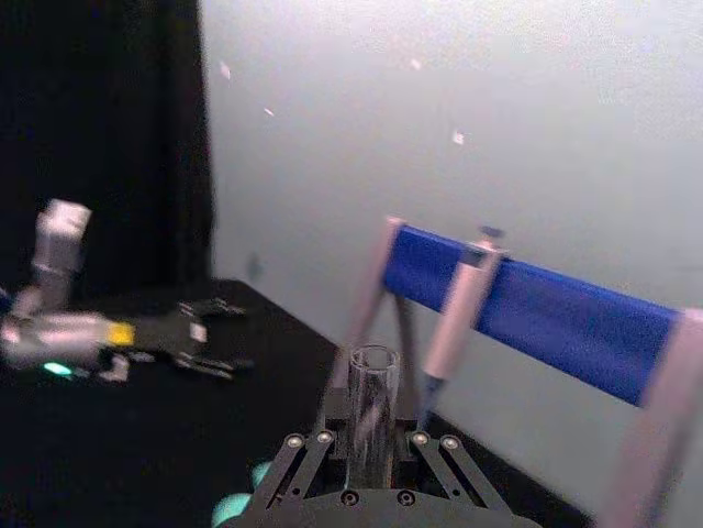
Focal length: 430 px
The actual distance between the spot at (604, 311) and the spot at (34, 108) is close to one hundred two centimetres.
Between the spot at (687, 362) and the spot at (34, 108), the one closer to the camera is the spot at (687, 362).
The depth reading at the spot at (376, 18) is fifty-eight centimetres.
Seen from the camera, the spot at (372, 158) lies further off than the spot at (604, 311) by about thirty-two centimetres.
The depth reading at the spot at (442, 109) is fifty-two centimetres.
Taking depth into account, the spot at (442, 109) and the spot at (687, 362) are thirty-seven centimetres apart.
